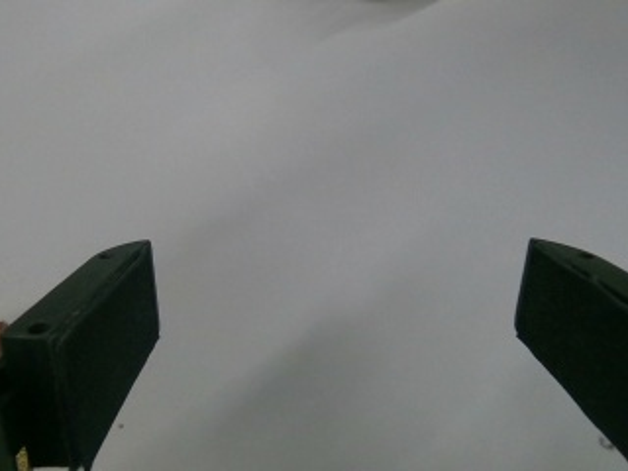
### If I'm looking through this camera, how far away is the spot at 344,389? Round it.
It's roughly 14 cm from the lens.

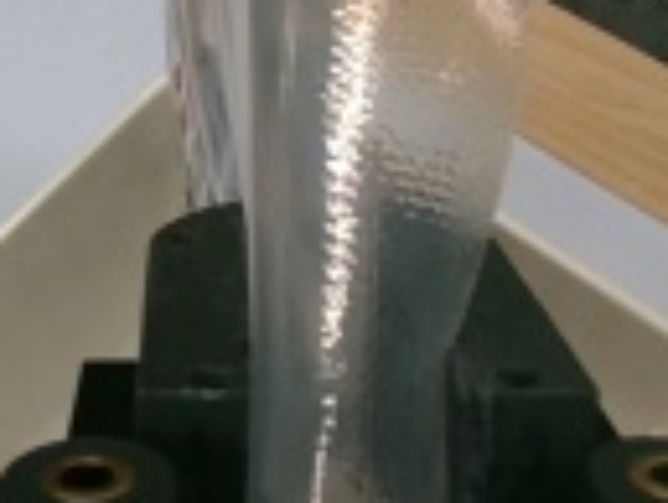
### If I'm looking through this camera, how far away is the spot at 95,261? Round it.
It's roughly 30 cm from the lens.

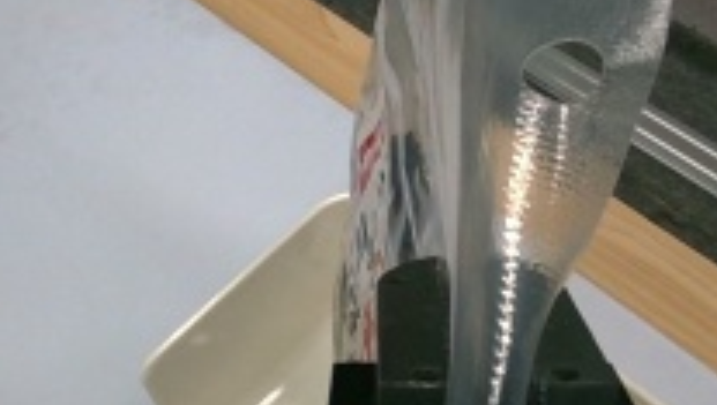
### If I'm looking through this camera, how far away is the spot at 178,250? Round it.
It's roughly 42 cm from the lens.

